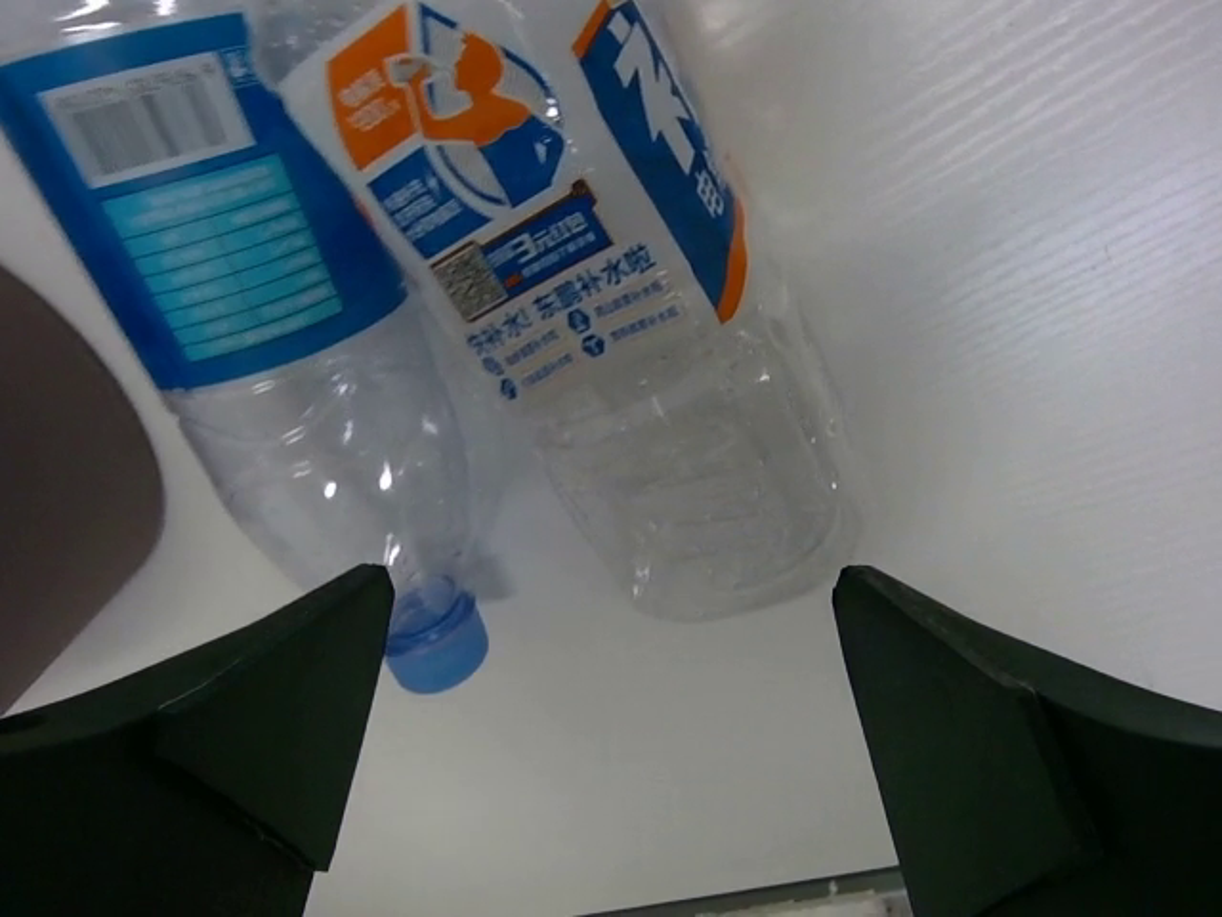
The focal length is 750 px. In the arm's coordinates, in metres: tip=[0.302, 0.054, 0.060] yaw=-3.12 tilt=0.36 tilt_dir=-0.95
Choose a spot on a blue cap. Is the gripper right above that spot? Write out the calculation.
Blue cap: pixel (440, 639)
Spot straight below the gripper: (668, 401)
Gap right in the picture ≈ -0.058 m
Gap up in the picture ≈ -0.062 m
Picture right, in the arm's axes = (cos(yaw), sin(yaw)) = (cos(-3.12), sin(-3.12)) = (-1.000, -0.022)
Picture up, in the arm's axes = (-sin(yaw), cos(yaw)) = (0.022, -1.000)
Move = gap right × picture right + gap up × picture up = -0.058 × (-1.000, -0.022) + (-0.062) × (0.022, -1.000) = (0.057, 0.063) m
Goal = tip + move = (0.302, 0.054) + (0.057, 0.063) = (0.359, 0.117) m
Distance to move = √(0.057² + 0.063²) = 0.085 m
Lined up (within 0.02 m)? 0.085 ≥ 0.02, so no
